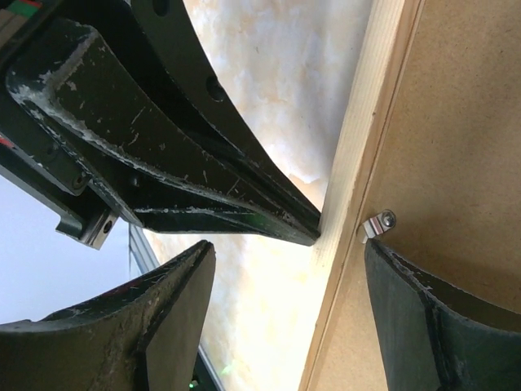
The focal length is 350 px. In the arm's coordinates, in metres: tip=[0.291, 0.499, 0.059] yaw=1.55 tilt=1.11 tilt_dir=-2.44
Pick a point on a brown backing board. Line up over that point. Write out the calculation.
Brown backing board: at (509, 175)
Going straight down, the gripper lands at: (305, 243)
Offset right in the picture ~ 0.072 m
Offset up in the picture ~ 0.033 m
Picture right, in the arm's axes = (cos(yaw), sin(yaw)) = (cos(1.55), sin(1.55)) = (0.021, 1.000)
Picture up, in the arm's axes = (-sin(yaw), cos(yaw)) = (-1.000, 0.021)
Move = offset right * picture right + offset up * picture up = 0.072 * (0.021, 1.000) + 0.033 * (-1.000, 0.021) = (-0.031, 0.073) m
New position = tip + move = (0.291, 0.499) + (-0.031, 0.073) = (0.260, 0.572) m
Length of the move = sqrt((-0.031)**2 + 0.073**2) = 0.079 m
Lined up before the move (within 0.02 m)? 0.079 >= 0.02, so no
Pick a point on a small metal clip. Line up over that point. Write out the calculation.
Small metal clip: at (379, 224)
Going straight down, the gripper lands at: (305, 243)
Offset right in the picture ~ 0.023 m
Offset up in the picture ~ 0.009 m
Picture right, in the arm's axes = (cos(yaw), sin(yaw)) = (cos(1.55), sin(1.55)) = (0.021, 1.000)
Picture up, in the arm's axes = (-sin(yaw), cos(yaw)) = (-1.000, 0.021)
Move = offset right * picture right + offset up * picture up = 0.023 * (0.021, 1.000) + 0.009 * (-1.000, 0.021) = (-0.009, 0.023) m
New position = tip + move = (0.291, 0.499) + (-0.009, 0.023) = (0.282, 0.522) m
Length of the move = sqrt((-0.009)**2 + 0.023**2) = 0.025 m
Lined up before the move (within 0.02 m)? 0.025 >= 0.02, so no
